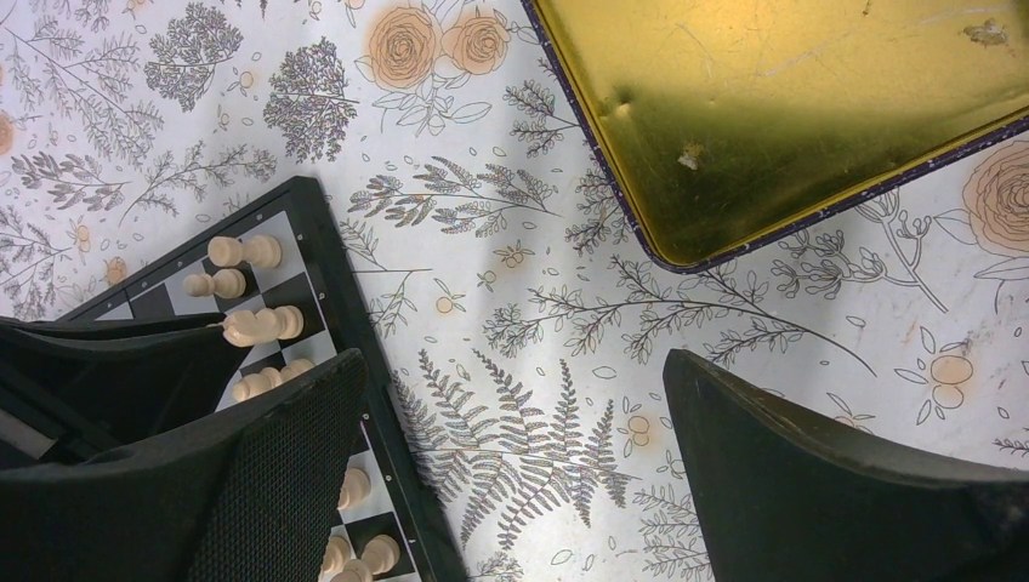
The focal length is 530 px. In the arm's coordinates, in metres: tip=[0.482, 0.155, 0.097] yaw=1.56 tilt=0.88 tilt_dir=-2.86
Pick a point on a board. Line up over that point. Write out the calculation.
Board: at (312, 284)
Spot straight below the gripper: (585, 328)
Error right in the image ≈ -0.134 m
Error up in the image ≈ 0.020 m
Image right, in the arm's axes = (cos(yaw), sin(yaw)) = (cos(1.56), sin(1.56)) = (0.011, 1.000)
Image up, in the arm's axes = (-sin(yaw), cos(yaw)) = (-1.000, 0.011)
Move = error right × image right + error up × image up = -0.134 × (0.011, 1.000) + 0.020 × (-1.000, 0.011) = (-0.021, -0.134) m
Target = tip + move = (0.482, 0.155) + (-0.021, -0.134) = (0.461, 0.021) m
Length of the move = √((-0.021)² + (-0.134)²) = 0.136 m
Lined up to begin with (within 0.02 m)? 0.136 ≥ 0.02, so no
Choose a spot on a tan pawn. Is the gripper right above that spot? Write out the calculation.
Tan pawn: at (380, 554)
Spot straight below the gripper: (585, 328)
Error right in the image ≈ -0.095 m
Error up in the image ≈ -0.110 m
Image right, in the arm's axes = (cos(yaw), sin(yaw)) = (cos(1.56), sin(1.56)) = (0.011, 1.000)
Image up, in the arm's axes = (-sin(yaw), cos(yaw)) = (-1.000, 0.011)
Move = error right × image right + error up × image up = -0.095 × (0.011, 1.000) + (-0.110) × (-1.000, 0.011) = (0.109, -0.096) m
Target = tip + move = (0.482, 0.155) + (0.109, -0.096) = (0.591, 0.059) m
Length of the move = √(0.109² + (-0.096)²) = 0.145 m
Lined up (within 0.02 m)? 0.145 ≥ 0.02, so no
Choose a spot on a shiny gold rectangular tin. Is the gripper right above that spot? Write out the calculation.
Shiny gold rectangular tin: at (762, 106)
Spot straight below the gripper: (585, 328)
Error right in the image ≈ 0.071 m
Error up in the image ≈ 0.090 m
Image right, in the arm's axes = (cos(yaw), sin(yaw)) = (cos(1.56), sin(1.56)) = (0.011, 1.000)
Image up, in the arm's axes = (-sin(yaw), cos(yaw)) = (-1.000, 0.011)
Move = error right × image right + error up × image up = 0.071 × (0.011, 1.000) + 0.090 × (-1.000, 0.011) = (-0.089, 0.072) m
Target = tip + move = (0.482, 0.155) + (-0.089, 0.072) = (0.393, 0.227) m
Length of the move = √((-0.089)² + 0.072²) = 0.114 m
Lined up (within 0.02 m)? 0.114 ≥ 0.02, so no
